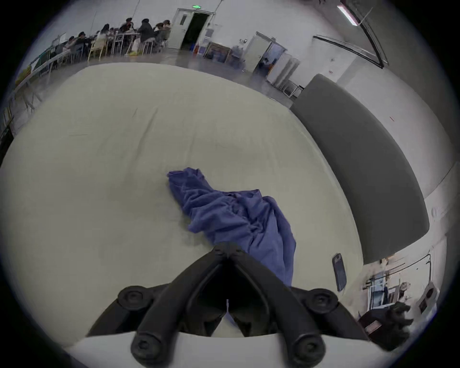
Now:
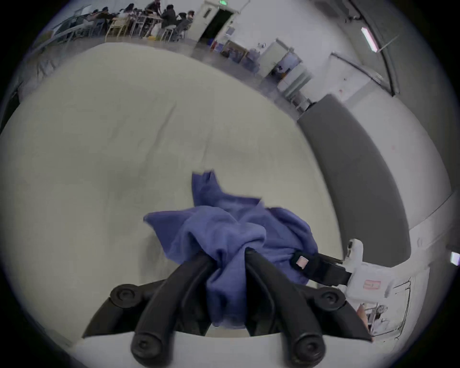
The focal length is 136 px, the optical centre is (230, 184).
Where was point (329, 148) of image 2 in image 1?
[327, 129]
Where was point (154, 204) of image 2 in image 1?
[141, 211]
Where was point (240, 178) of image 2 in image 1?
[231, 172]
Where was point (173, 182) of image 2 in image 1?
[158, 186]
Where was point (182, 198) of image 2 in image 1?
[169, 199]
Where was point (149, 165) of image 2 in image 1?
[134, 174]
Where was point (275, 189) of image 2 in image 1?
[273, 178]
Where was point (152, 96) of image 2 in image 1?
[134, 109]
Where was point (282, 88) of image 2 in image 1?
[272, 80]
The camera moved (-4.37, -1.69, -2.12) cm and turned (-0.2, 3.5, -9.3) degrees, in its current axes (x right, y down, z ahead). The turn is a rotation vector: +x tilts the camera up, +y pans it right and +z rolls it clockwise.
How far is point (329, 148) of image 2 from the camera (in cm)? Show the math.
Same point in image 1: (327, 129)
Lens distortion: too large to triangulate
Depth ≈ 88.5 cm
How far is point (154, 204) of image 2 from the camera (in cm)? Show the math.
Same point in image 1: (141, 211)
Lens distortion: too large to triangulate
Depth ≈ 23.2 cm
